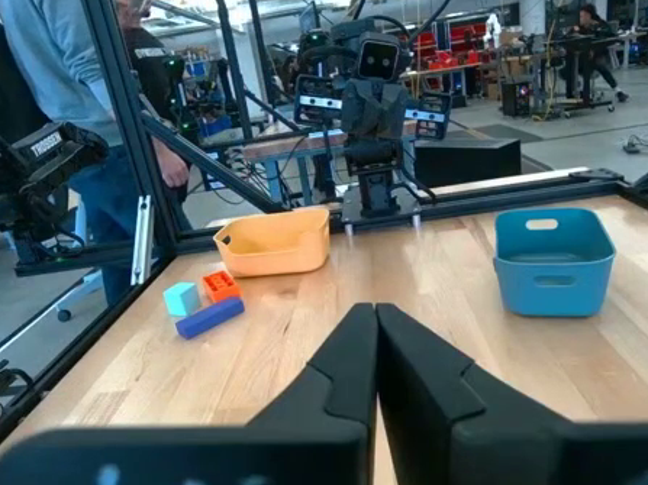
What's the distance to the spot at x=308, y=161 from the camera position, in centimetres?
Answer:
~218.2 cm.
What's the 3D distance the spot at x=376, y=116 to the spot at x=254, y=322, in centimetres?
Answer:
~27.0 cm.
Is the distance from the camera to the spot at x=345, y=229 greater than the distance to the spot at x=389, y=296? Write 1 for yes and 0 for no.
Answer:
1
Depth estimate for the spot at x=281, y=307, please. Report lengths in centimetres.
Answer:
~54.4 cm.
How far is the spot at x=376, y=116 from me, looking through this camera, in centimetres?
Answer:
~53.4 cm.
